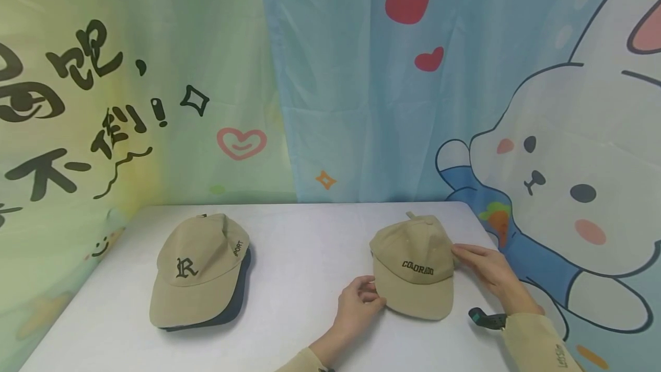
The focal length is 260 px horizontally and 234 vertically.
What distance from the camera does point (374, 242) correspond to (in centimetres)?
61.4

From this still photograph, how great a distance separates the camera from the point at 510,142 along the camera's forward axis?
1.980 feet

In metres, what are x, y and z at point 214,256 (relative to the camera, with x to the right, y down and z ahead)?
(-0.233, 0.158, 0.509)

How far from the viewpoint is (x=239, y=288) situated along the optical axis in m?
0.533

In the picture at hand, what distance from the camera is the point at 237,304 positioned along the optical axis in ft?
1.692

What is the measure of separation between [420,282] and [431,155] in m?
0.360

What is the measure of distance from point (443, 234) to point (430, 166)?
0.798ft

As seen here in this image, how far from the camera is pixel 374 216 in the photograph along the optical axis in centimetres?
74.5

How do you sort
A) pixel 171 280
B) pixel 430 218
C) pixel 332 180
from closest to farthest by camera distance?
pixel 171 280 < pixel 430 218 < pixel 332 180

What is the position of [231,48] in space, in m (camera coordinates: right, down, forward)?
(-0.194, -0.300, 0.497)

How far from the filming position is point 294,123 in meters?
0.616

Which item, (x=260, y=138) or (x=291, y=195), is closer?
(x=260, y=138)

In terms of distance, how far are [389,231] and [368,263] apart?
10.1cm

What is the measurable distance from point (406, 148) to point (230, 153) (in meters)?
0.460

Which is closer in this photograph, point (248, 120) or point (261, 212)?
point (248, 120)

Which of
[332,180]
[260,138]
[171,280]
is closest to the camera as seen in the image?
[171,280]

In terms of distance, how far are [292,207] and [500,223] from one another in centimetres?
58.2

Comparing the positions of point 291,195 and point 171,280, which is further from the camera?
point 291,195

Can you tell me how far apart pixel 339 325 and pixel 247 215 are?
42.5cm

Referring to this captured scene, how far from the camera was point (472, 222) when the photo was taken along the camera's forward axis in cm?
71.6

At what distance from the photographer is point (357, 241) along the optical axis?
26.47 inches

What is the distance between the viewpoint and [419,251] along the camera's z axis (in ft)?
1.782

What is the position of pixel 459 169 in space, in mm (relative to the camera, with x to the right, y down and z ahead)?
(362, -53, 740)
